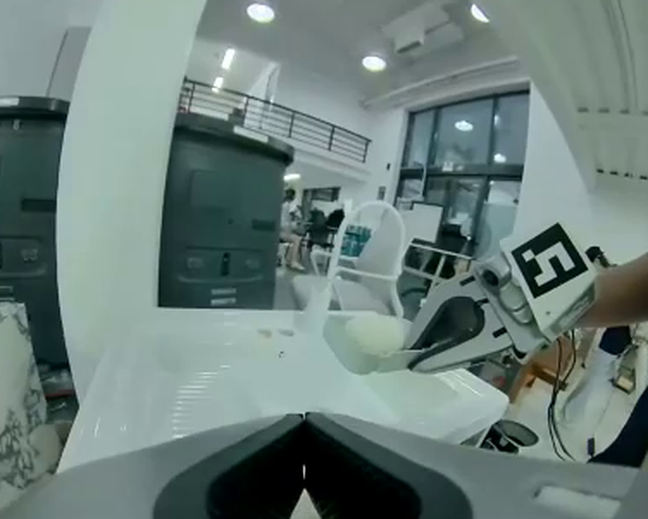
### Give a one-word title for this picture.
Workspace

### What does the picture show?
A hand-held gripper with a black-and-white square marker reaches over a glossy white surface in a bright indoor room with chairs, a railing and large windows.

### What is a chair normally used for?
It is normally used for sitting on.

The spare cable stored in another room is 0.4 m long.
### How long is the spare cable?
0.4 m

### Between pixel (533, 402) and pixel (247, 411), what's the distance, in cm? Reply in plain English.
I get 276.5 cm.

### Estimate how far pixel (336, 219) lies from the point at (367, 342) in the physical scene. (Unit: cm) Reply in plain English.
approx 438.9 cm

